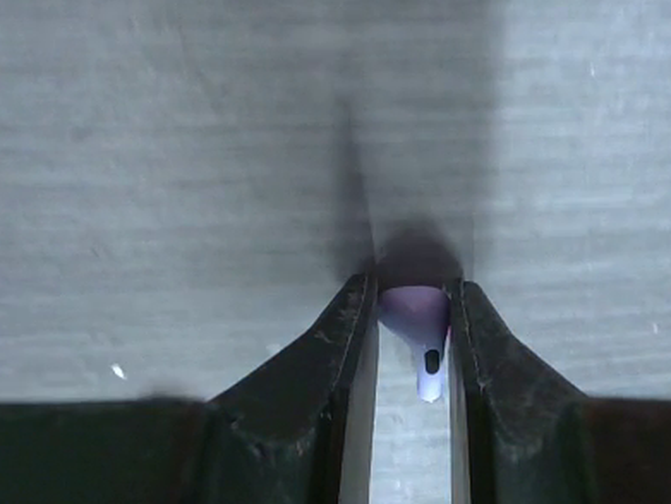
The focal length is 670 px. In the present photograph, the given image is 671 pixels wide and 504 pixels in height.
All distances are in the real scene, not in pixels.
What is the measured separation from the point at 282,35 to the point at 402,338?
0.226 feet

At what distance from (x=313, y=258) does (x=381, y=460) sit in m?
0.07

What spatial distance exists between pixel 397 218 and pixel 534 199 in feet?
0.10

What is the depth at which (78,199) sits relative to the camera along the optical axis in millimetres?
139

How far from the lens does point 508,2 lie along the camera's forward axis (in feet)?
0.38

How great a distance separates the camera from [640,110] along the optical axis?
0.13 m

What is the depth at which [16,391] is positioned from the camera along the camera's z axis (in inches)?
6.60

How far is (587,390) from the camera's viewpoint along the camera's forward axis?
169 millimetres

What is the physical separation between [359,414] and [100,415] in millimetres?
59

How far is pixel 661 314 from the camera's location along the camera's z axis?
0.16 m

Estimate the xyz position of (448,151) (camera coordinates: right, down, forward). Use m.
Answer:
(0.023, -0.020, 0.132)

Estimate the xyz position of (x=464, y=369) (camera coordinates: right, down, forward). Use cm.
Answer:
(1.8, 1.6, 9.4)

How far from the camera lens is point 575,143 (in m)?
0.13

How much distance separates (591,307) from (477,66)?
6.7 centimetres

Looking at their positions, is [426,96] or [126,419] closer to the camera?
[126,419]

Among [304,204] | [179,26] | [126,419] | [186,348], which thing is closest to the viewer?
[126,419]

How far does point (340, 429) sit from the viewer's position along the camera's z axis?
0.07 metres

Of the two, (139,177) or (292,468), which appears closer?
(292,468)

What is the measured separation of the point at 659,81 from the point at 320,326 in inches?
3.16

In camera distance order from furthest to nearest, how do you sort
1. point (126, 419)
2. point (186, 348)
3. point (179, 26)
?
point (186, 348) → point (179, 26) → point (126, 419)

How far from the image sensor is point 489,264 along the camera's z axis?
147 mm

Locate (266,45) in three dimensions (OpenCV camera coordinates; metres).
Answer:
(-0.012, -0.037, 0.120)

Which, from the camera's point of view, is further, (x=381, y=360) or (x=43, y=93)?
(x=381, y=360)
